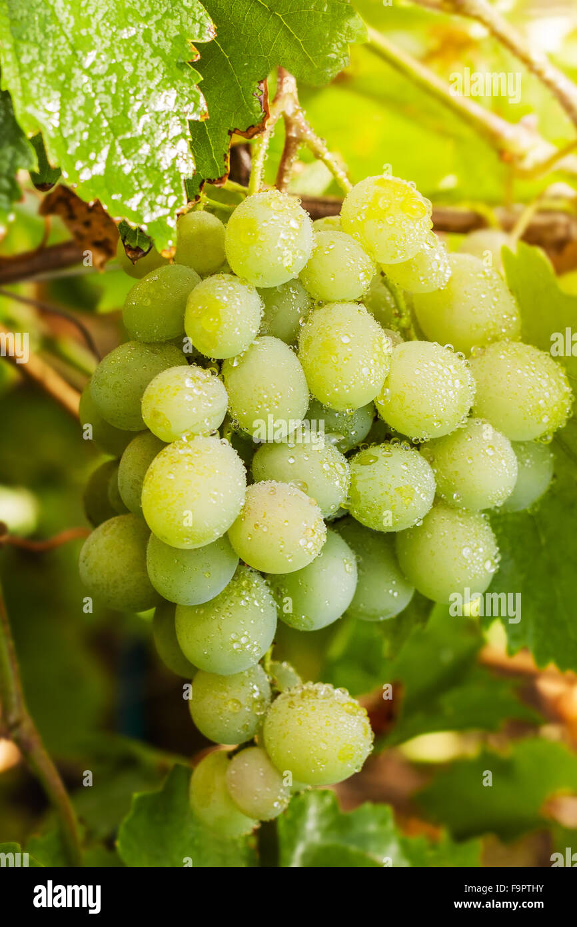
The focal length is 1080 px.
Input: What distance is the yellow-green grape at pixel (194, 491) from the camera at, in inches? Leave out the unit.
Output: 6.5
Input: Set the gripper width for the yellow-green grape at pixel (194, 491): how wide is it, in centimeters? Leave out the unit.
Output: 1.8
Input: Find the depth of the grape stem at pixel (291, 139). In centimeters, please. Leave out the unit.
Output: 19.3
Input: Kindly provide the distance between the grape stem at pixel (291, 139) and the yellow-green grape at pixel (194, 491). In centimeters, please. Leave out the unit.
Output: 7.0
